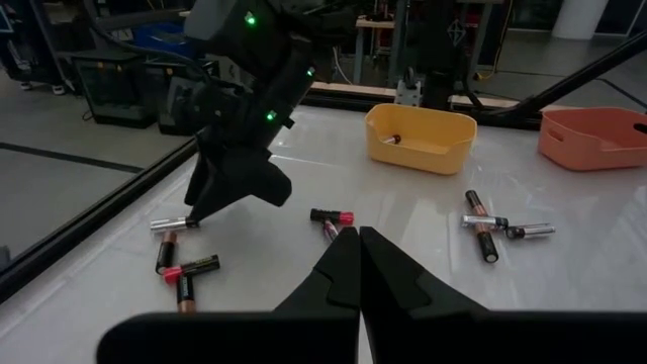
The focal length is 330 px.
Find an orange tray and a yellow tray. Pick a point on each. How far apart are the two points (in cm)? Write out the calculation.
Orange tray: at (591, 138), depth ≈ 44.3 cm
Yellow tray: at (437, 132), depth ≈ 52.0 cm
Difference in the image plane ≈ 18.8 cm
Depth difference = 52.0 - 44.3 = 7.7 cm
Total distance = √(difference in the image plane² + depth difference²) = √(18.8² + 7.7²) = 20.3 cm
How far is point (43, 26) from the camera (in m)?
2.89
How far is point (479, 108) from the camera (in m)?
0.64
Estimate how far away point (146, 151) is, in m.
2.23
